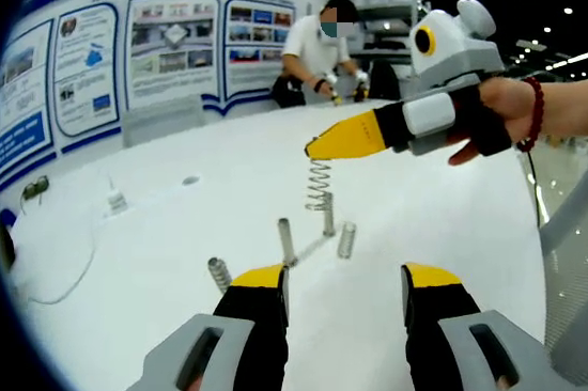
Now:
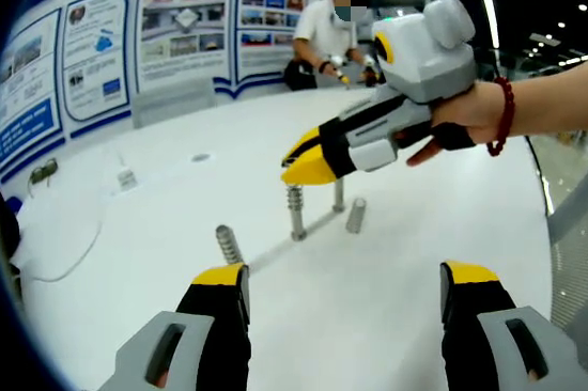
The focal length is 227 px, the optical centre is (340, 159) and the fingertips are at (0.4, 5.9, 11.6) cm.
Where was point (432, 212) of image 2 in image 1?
[423, 232]
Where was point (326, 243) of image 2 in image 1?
[318, 268]
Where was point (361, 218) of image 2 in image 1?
[351, 243]
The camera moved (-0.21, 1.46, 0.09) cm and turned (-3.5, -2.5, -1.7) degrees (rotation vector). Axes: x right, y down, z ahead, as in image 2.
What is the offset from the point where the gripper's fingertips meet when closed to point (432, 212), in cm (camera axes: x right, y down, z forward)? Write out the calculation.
Match in image 1: (423, 232)
Lens distortion: small
With the camera's turn undone = (423, 232) rotated by (3.5, 2.5, 1.7) degrees = (431, 221)
Disparity in y = 221 - 212 = 9 px, too small to triangulate
Depth by eye ≈ 27.4 cm
Right of the camera ≈ 12.0 cm
Down from the camera ≈ 6.9 cm
From the fingertips = (right, down, depth) - fingertips = (12.0, 6.9, 27.4) - (0.4, 5.9, 11.6) = (11.6, 1.0, 15.8) cm
Between the fingers? no
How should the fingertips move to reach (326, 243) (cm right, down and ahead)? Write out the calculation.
Match in image 1: (318, 268)
Lens distortion: small
With the camera's turn undone = (318, 268) rotated by (3.5, 2.5, 1.7) degrees = (325, 251)
Disparity in y = 251 - 243 = 8 px, too small to triangulate
Depth by eye ≈ 22.7 cm
Right of the camera ≈ -1.5 cm
Down from the camera ≈ 8.8 cm
From the fingertips = (right, down, depth) - fingertips = (-1.5, 8.8, 22.7) - (0.4, 5.9, 11.6) = (-1.9, 2.9, 11.1) cm
Between the fingers? no
